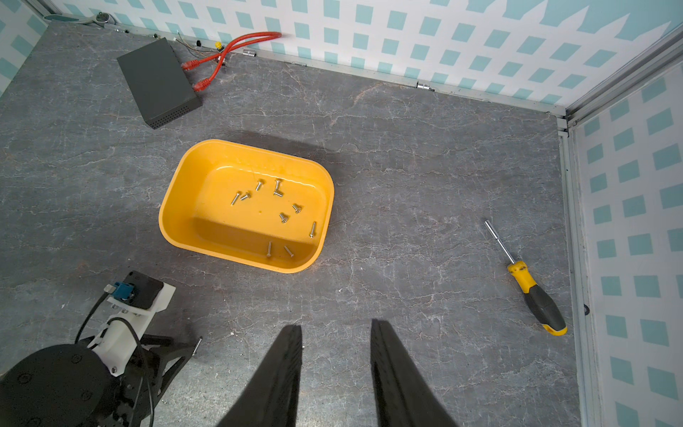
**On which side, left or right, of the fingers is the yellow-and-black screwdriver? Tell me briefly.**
I'm going with right.

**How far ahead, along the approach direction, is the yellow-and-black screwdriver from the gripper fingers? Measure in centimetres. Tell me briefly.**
About 20.8 centimeters along the axis.

